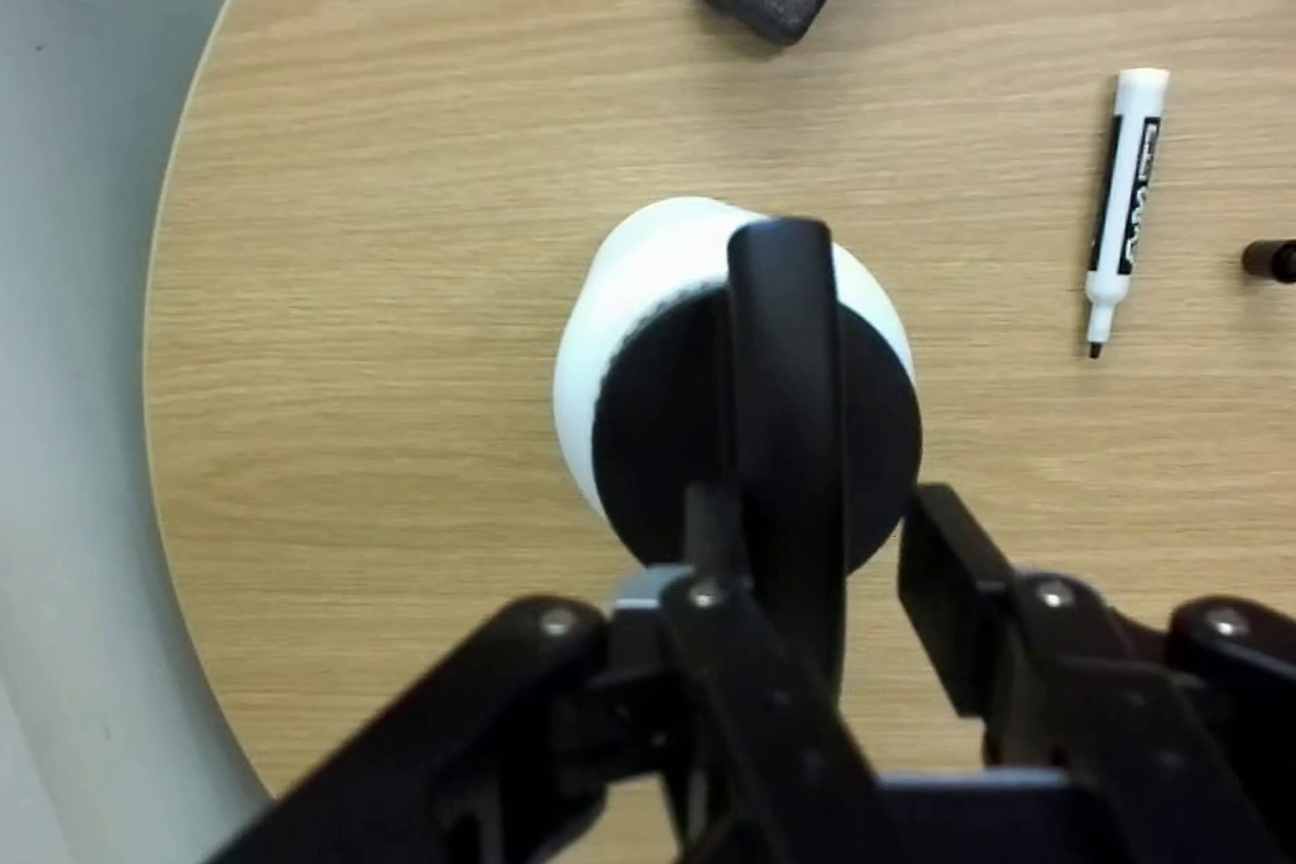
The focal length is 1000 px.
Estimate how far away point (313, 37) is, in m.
0.398
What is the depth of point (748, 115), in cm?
41.2
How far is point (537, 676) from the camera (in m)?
0.108
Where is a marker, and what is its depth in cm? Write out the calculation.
Location: (1139, 100)
Endpoints: (1094, 357), (1145, 68)
Size in pixels = √((1145 - 1094)² + (357 - 68)²) = 293 px
Real size ≈ 11.8 cm
Distance = focal length × real size / size in pixels = 1000 × 11.8 / 293 = 40.3 cm
